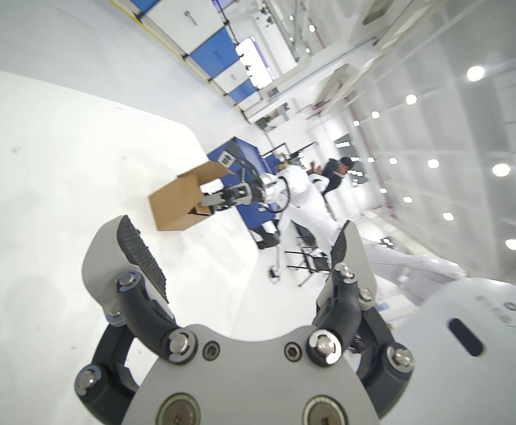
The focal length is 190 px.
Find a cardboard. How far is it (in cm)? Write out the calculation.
Location: (176, 208)
Opposite edges: (181, 175), (204, 219)
Size in pixels = √((204 − 181)² + (219 − 175)²) = 50 px
True size ≈ 10.4 cm
Depth = focal length × true size / size in pixels = 190 × 10.4 / 50 = 39.5 cm
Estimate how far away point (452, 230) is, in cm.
427.8
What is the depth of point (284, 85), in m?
5.042
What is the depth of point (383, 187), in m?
6.034
